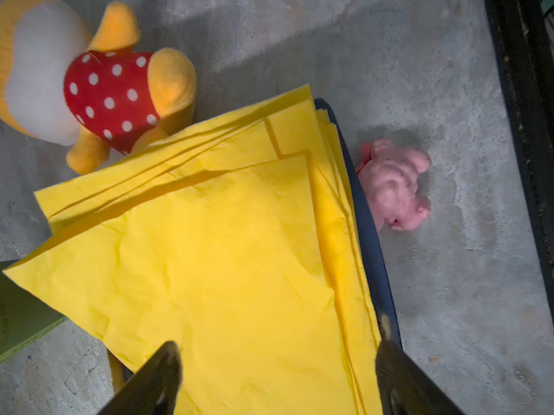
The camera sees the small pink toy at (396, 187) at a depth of 0.192 meters.
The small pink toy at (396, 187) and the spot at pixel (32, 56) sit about 0.282 meters from each other.
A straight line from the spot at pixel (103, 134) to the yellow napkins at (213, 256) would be 0.133 meters long.
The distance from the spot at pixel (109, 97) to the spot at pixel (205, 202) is 0.115 meters.
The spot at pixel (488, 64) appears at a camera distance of 0.214 meters.
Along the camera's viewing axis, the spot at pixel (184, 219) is 0.183 meters out.
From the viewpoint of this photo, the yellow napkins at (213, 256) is 0.191 meters away.
